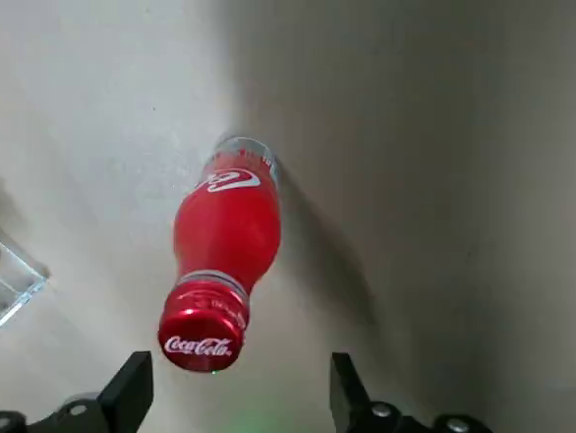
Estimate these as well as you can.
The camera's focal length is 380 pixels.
Prompt: Relative to the gripper's current aim, how far over and up or down is the red cap? Answer in a sentence.
Response: Move 0.3 inches left and 1.4 inches up.

Prompt: For this image, determine the depth of the red cap. Tell me briefly.
Response: 4.6 inches.

